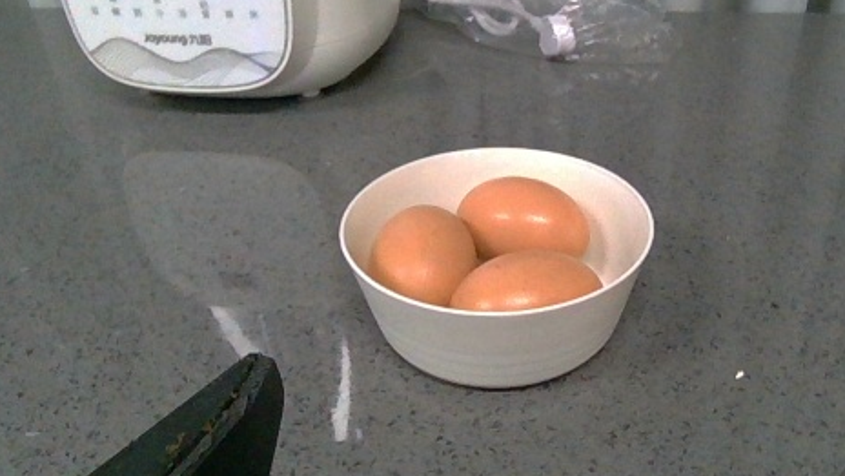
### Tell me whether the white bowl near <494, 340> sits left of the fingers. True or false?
True

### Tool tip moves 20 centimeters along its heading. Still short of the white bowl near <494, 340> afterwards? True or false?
False

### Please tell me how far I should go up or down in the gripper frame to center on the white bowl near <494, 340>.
8.6 centimeters down

